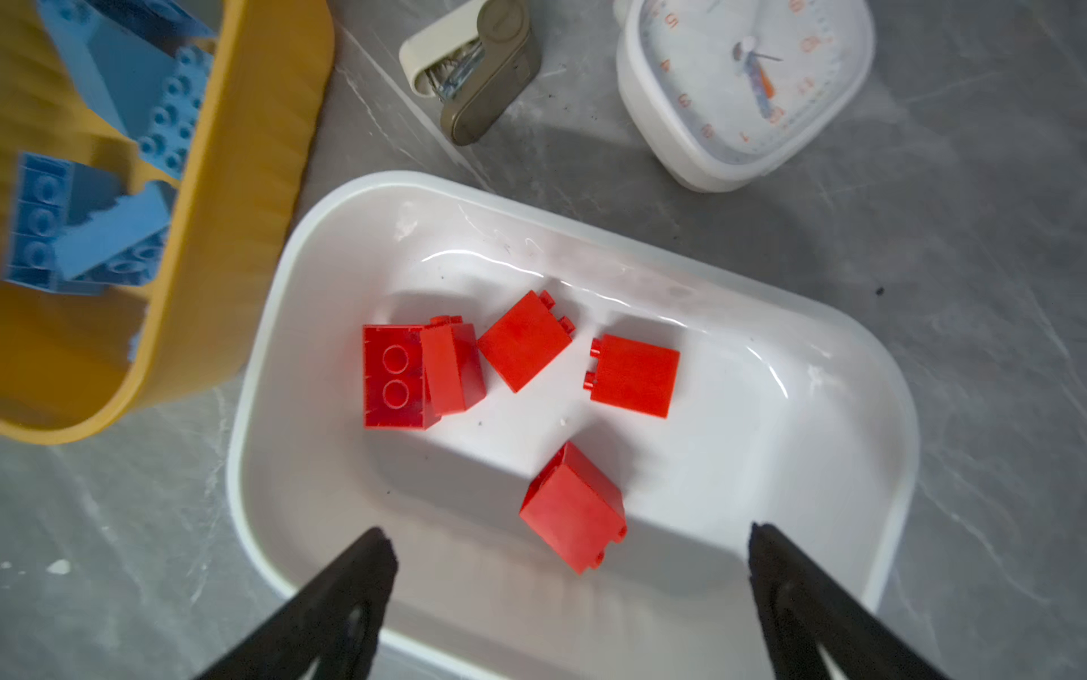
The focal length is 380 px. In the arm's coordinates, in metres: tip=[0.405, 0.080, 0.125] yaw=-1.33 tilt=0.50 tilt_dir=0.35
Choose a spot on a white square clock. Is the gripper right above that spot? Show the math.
White square clock: at (748, 88)
Spot straight below the gripper: (573, 446)
Error right in the picture ≈ 0.074 m
Error up in the picture ≈ 0.150 m
Picture right, in the arm's axes = (cos(yaw), sin(yaw)) = (cos(-1.33), sin(-1.33)) = (0.238, -0.971)
Picture up, in the arm's axes = (-sin(yaw), cos(yaw)) = (0.971, 0.238)
Move = error right × picture right + error up × picture up = 0.074 × (0.238, -0.971) + 0.150 × (0.971, 0.238) = (0.163, -0.036) m
Goal = tip + move = (0.405, 0.080) + (0.163, -0.036) = (0.568, 0.044) m
Length of the move = √(0.163² + (-0.036)²) = 0.167 m
Lined up (within 0.02 m)? 0.167 ≥ 0.02, so no
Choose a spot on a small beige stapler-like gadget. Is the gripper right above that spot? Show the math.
Small beige stapler-like gadget: at (476, 76)
Spot straight below the gripper: (573, 446)
Error right in the picture ≈ -0.047 m
Error up in the picture ≈ 0.166 m
Picture right, in the arm's axes = (cos(yaw), sin(yaw)) = (cos(-1.33), sin(-1.33)) = (0.238, -0.971)
Picture up, in the arm's axes = (-sin(yaw), cos(yaw)) = (0.971, 0.238)
Move = error right × picture right + error up × picture up = -0.047 × (0.238, -0.971) + 0.166 × (0.971, 0.238) = (0.150, 0.085) m
Goal = tip + move = (0.405, 0.080) + (0.150, 0.085) = (0.555, 0.165) m
Length of the move = √(0.150² + 0.085²) = 0.172 m
Lined up (within 0.02 m)? 0.172 ≥ 0.02, so no
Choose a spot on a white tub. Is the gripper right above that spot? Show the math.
White tub: at (823, 330)
Spot straight below the gripper: (573, 446)
Error right in the picture ≈ 0.095 m
Error up in the picture ≈ 0.053 m
Picture right, in the arm's axes = (cos(yaw), sin(yaw)) = (cos(-1.33), sin(-1.33)) = (0.238, -0.971)
Picture up, in the arm's axes = (-sin(yaw), cos(yaw)) = (0.971, 0.238)
Move = error right × picture right + error up × picture up = 0.095 × (0.238, -0.971) + 0.053 × (0.971, 0.238) = (0.074, -0.080) m
Goal = tip + move = (0.405, 0.080) + (0.074, -0.080) = (0.479, 0.000) m
Length of the move = √(0.074² + (-0.080)²) = 0.109 m
Lined up (within 0.02 m)? 0.109 ≥ 0.02, so no
